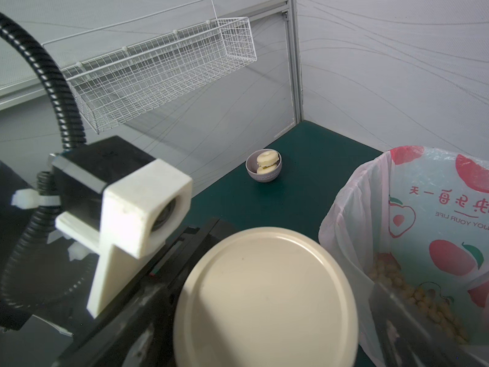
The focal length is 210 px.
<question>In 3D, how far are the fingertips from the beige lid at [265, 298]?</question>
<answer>Around 5 millimetres, I'd say.</answer>
